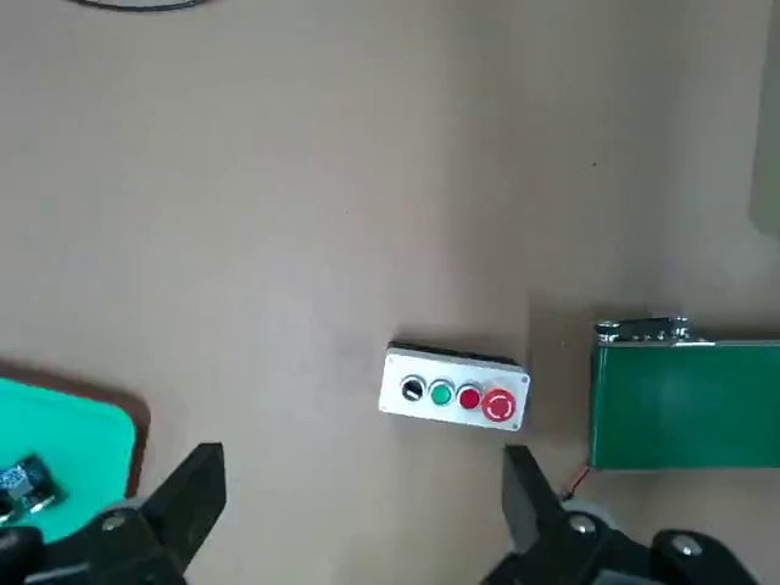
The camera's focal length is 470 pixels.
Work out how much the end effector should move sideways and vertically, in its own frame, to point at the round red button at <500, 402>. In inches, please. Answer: Go 5 inches to the right and 4 inches down.
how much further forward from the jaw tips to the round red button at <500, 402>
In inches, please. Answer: That'd be 14 inches.
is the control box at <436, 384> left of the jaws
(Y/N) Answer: N
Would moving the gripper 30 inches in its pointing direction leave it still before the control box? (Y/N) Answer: N
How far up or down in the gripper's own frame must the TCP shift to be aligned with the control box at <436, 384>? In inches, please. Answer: In the gripper frame, the vertical correction needed to align with the control box at <436, 384> is 4 inches down.
